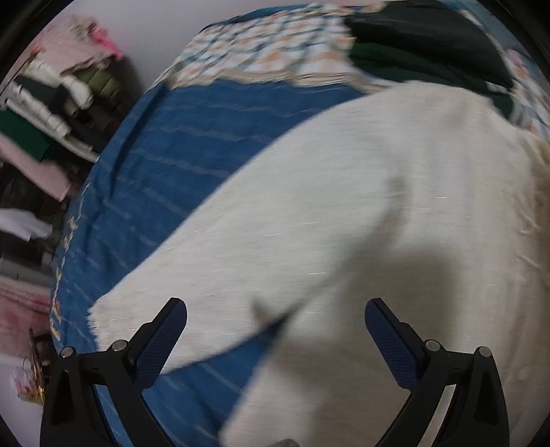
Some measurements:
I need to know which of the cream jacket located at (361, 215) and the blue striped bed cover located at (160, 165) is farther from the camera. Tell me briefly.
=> The blue striped bed cover sits farther back.
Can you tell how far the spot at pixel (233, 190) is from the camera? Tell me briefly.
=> About 9.2 in.
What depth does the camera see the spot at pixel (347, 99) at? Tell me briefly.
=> Close to 10.1 in.
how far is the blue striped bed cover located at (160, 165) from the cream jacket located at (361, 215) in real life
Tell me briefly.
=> About 12.9 in.
